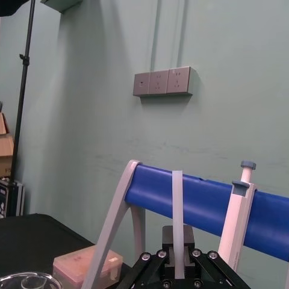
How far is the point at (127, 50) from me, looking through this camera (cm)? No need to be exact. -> Approx. 107 cm.
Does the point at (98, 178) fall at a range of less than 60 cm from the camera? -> No.
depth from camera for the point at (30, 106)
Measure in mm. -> Approx. 1787 mm.
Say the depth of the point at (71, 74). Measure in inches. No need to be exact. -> Approx. 55 in.
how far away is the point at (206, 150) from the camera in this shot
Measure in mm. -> Approx. 756 mm.
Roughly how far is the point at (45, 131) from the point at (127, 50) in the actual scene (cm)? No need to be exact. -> Approx. 83 cm.
